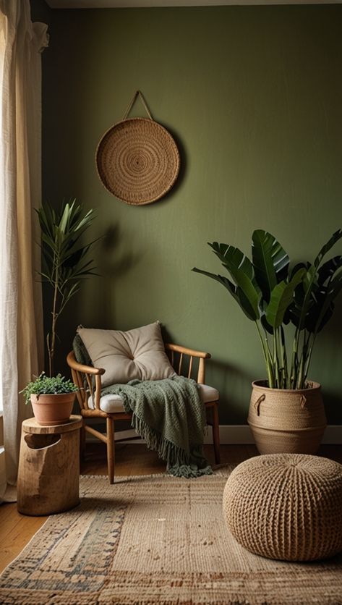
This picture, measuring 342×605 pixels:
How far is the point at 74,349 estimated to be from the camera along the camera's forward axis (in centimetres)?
361

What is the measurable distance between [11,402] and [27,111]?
175cm

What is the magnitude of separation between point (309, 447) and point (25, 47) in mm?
2884

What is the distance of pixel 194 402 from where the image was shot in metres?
3.26

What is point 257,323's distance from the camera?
11.8 ft

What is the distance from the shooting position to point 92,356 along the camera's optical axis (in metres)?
3.54

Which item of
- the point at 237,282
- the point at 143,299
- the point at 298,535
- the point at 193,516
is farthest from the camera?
the point at 143,299

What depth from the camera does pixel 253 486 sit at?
2.15 m

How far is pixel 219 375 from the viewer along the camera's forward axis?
12.8 ft

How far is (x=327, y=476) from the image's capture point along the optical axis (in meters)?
2.16

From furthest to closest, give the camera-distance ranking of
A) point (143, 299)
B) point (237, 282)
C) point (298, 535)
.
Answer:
point (143, 299) → point (237, 282) → point (298, 535)

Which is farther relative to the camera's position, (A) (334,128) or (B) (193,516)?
(A) (334,128)

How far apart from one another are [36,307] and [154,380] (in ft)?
2.84

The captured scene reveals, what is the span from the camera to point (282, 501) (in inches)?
81.7

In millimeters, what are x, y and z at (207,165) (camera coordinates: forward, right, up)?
(3916, 248, 940)

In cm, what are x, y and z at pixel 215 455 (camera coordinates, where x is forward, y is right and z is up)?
(341, 27, -91)

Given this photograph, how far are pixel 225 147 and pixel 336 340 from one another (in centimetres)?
151

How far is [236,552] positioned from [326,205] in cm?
248

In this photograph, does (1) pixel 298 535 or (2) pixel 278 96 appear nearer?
(1) pixel 298 535

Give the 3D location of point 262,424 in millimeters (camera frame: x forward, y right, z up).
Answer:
(3334, 536, -711)

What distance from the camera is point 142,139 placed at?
3.88 metres

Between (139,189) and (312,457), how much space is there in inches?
87.2
